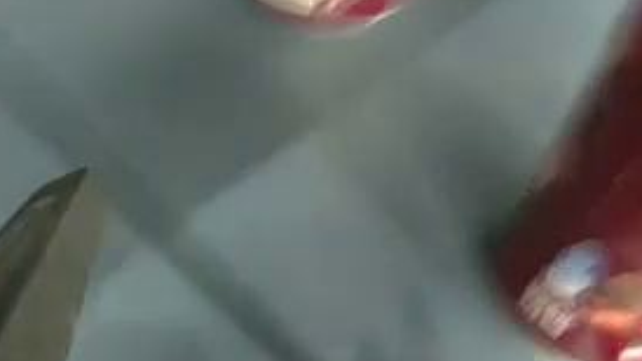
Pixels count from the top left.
1. So how far away from us is the point at [572, 334] in this picture?
A: 114mm
B: 230mm
B
2. Say how far the point at [572, 334] is from the point at [434, 118].
A: 103mm
B: 150mm
A
3. Which is nearest the camera out of the point at [197, 348] and the point at [434, 118]?
A: the point at [434, 118]
B: the point at [197, 348]
B
